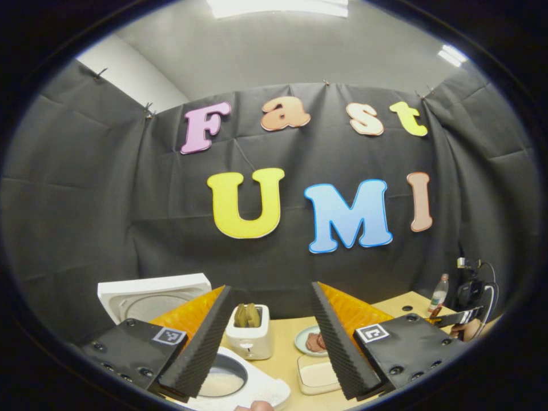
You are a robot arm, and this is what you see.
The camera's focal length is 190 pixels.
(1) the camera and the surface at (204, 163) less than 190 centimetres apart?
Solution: yep
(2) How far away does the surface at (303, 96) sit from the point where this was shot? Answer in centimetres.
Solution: 84 centimetres
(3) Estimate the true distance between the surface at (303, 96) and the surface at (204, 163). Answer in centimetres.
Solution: 68 centimetres
